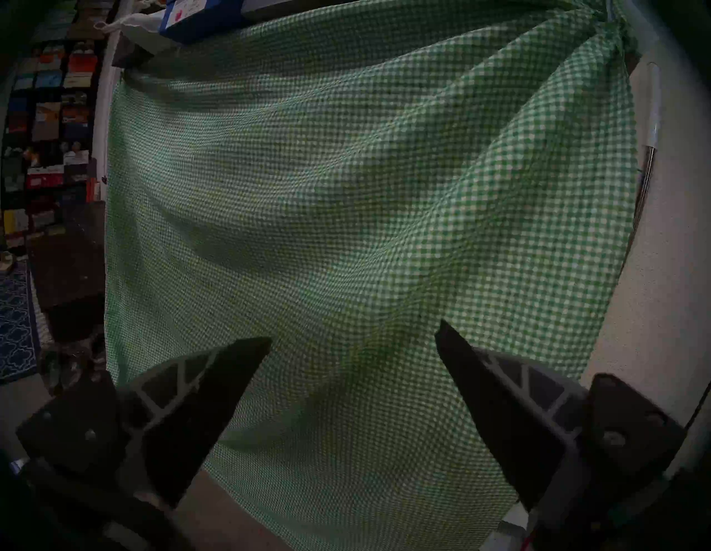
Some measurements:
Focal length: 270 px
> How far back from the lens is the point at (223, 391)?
86 mm
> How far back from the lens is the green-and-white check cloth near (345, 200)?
247 mm
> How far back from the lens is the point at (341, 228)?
259 mm
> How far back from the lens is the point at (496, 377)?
74 mm
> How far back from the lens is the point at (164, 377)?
74 mm
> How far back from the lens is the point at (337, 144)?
256 mm
